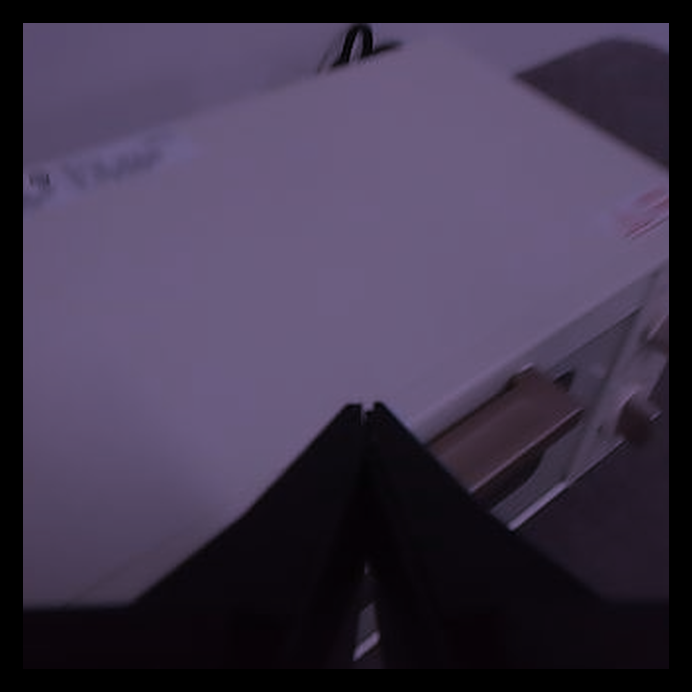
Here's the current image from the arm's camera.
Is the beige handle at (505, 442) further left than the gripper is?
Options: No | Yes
No
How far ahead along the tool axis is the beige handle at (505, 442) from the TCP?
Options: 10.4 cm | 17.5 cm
17.5 cm
